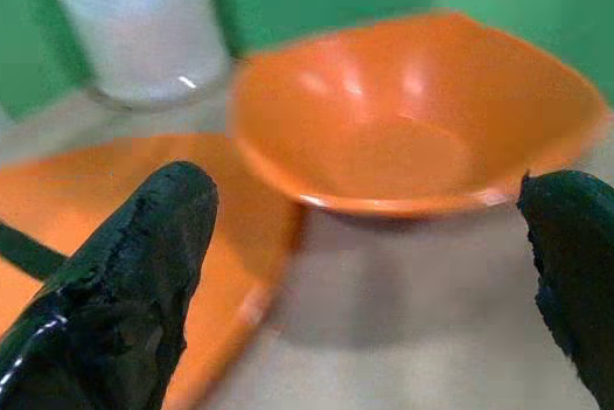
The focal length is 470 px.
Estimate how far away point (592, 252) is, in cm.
7.5
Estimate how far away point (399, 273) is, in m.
0.229
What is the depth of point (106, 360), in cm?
6.1
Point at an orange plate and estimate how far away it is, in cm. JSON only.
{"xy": [421, 115], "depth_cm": 31.8}
